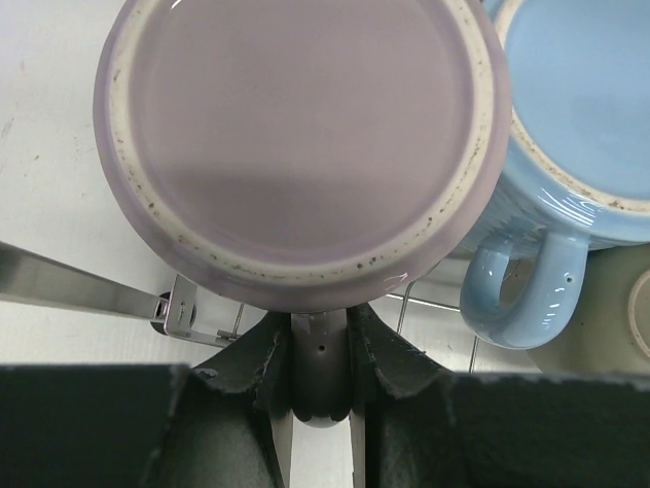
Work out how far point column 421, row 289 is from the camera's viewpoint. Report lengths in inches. Maybe 9.1 in.
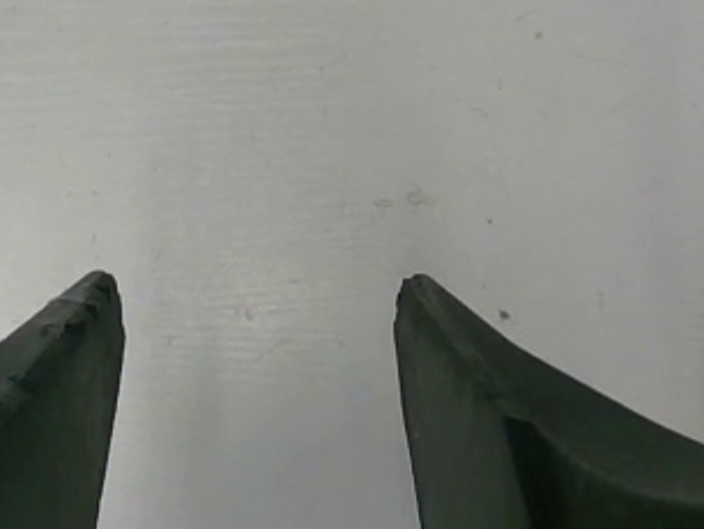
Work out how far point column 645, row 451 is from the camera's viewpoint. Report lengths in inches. Maybe 3.2 in.
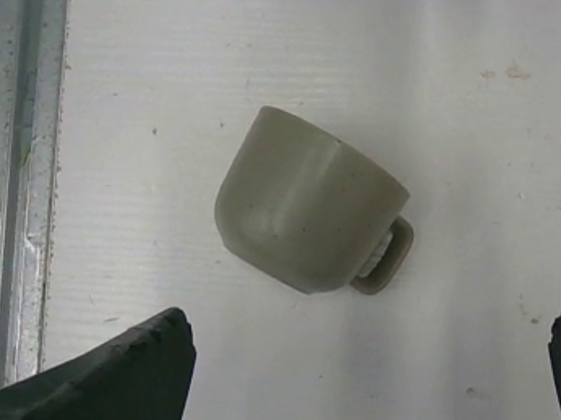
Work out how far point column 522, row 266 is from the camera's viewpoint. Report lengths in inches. Maybe 10.7 in.
